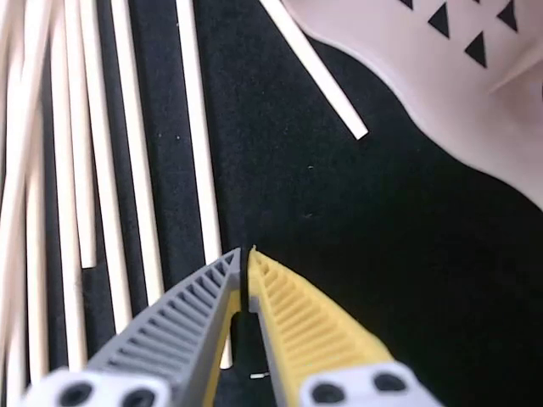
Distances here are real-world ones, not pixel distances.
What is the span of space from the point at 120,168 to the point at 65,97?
36 millimetres

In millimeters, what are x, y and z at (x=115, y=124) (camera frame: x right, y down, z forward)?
(-60, -30, 158)

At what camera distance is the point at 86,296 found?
15.6cm

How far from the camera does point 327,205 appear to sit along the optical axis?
149 millimetres

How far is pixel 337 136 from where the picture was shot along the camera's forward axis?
150 millimetres

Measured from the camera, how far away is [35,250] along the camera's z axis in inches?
6.21

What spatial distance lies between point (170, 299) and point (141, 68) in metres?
0.100

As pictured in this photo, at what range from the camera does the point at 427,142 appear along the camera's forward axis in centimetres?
14.6

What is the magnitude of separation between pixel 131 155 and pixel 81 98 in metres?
0.031

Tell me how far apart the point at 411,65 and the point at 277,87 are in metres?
0.050

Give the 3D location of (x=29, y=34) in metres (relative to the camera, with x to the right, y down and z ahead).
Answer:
(-0.095, -0.067, 0.157)

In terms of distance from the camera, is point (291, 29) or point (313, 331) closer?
point (313, 331)

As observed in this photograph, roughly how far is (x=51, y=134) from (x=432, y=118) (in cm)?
15.0

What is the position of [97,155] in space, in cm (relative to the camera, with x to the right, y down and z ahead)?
(-6.7, -1.7, 15.7)

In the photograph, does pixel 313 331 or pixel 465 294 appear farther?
pixel 465 294

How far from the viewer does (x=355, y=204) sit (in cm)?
14.8

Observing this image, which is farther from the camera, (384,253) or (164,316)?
(384,253)

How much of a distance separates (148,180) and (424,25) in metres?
0.122

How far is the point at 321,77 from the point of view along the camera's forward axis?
0.148 metres

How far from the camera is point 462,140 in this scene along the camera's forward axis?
0.458 feet

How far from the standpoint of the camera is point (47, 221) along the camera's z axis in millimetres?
160
